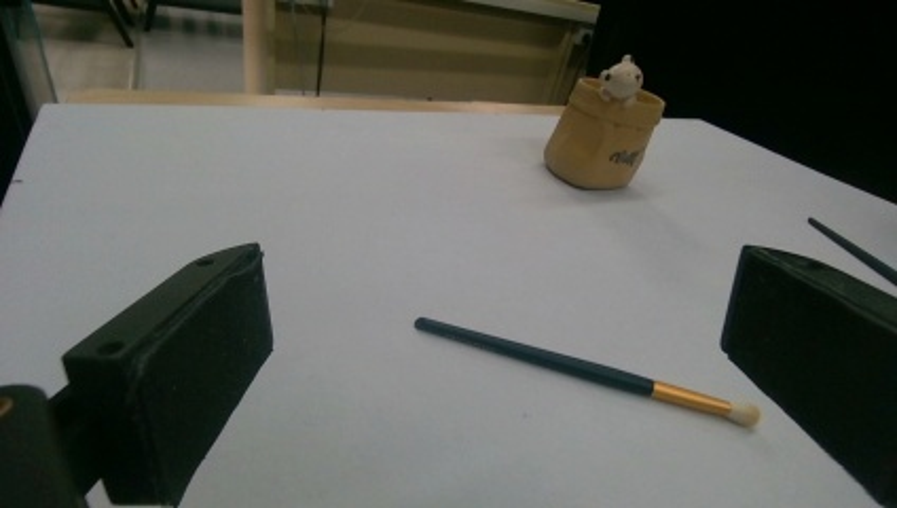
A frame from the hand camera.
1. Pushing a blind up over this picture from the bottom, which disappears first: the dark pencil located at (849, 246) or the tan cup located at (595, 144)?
The dark pencil
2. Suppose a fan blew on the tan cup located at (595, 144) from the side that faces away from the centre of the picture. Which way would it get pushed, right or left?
Left
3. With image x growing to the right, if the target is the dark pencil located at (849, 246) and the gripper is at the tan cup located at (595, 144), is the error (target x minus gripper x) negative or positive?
Positive
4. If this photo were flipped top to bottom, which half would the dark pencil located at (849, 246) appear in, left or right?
Right
